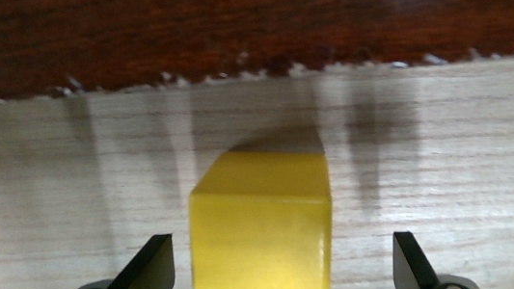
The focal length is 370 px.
Operator: Measure the gap from the fingertips to the yellow block at [259, 235]. I need it in centimeters.
Robot: about 4.1 centimeters
